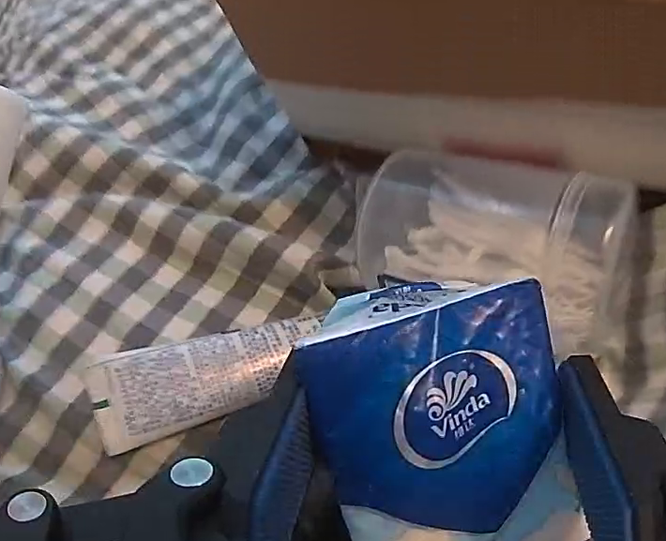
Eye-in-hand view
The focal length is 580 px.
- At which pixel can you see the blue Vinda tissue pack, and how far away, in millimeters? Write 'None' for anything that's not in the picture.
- (454, 449), 103 millimeters
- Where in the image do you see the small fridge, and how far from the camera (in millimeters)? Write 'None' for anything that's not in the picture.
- None
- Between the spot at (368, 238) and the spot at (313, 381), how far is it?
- 110 millimeters
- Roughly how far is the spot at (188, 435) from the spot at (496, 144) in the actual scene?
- 149 millimeters
